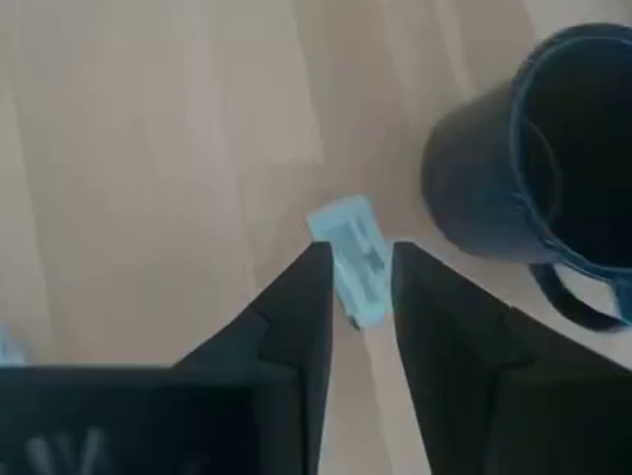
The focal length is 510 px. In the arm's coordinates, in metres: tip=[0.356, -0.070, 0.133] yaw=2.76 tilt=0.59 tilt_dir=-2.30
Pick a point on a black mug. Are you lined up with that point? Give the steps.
Black mug: at (590, 148)
Spot straight below the gripper: (269, 286)
Error right in the image ≈ 0.158 m
Error up in the image ≈ 0.069 m
Image right, in the arm's axes = (cos(yaw), sin(yaw)) = (cos(2.76), sin(2.76)) = (-0.928, 0.372)
Image up, in the arm's axes = (-sin(yaw), cos(yaw)) = (-0.372, -0.928)
Move = error right · image right + error up · image up = 0.158 · (-0.928, 0.372) + 0.069 · (-0.372, -0.928) = (-0.172, -0.005) m
Target = tip + move = (0.356, -0.070) + (-0.172, -0.005) = (0.184, -0.075) m
Length of the move = √((-0.172)² + (-0.005)²) = 0.172 m
Lined up (within 0.02 m)? 0.172 ≥ 0.02, so no
